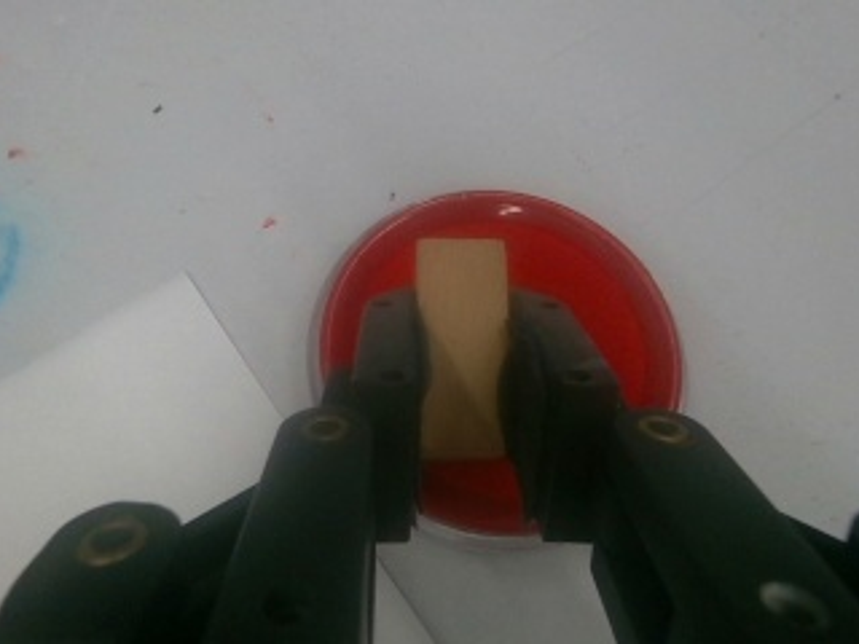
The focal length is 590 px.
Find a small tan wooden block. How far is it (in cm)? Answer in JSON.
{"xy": [463, 266], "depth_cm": 9.6}
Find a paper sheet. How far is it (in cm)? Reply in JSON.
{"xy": [135, 419], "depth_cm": 12.8}
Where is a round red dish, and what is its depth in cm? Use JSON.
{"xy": [570, 261], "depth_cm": 13.3}
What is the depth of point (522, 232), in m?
0.14
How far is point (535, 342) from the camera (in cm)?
8.3
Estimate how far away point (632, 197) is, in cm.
15.7
